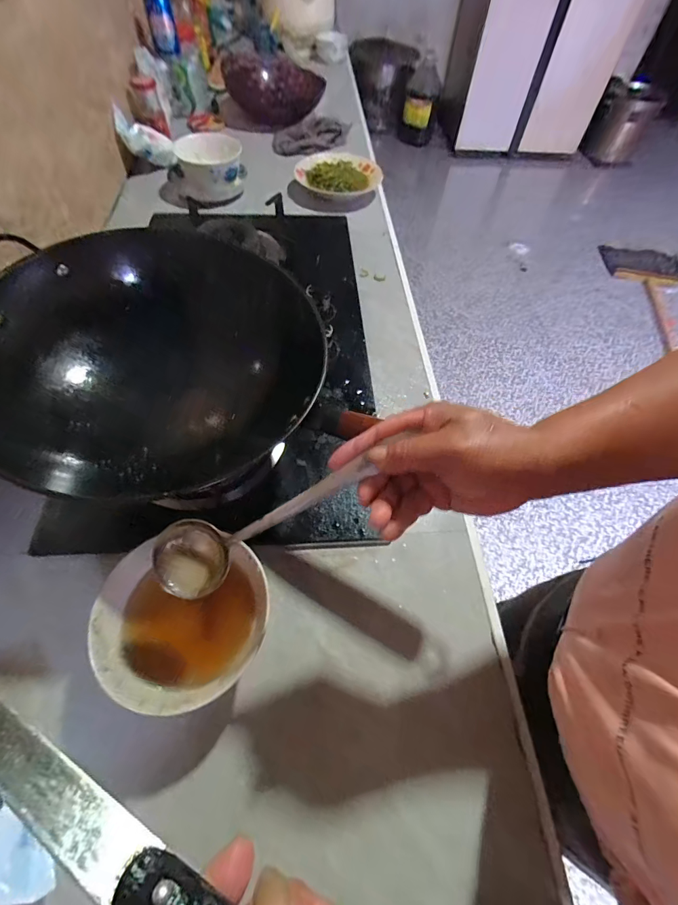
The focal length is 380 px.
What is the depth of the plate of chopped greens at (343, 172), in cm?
90.9
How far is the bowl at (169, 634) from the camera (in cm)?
36.6
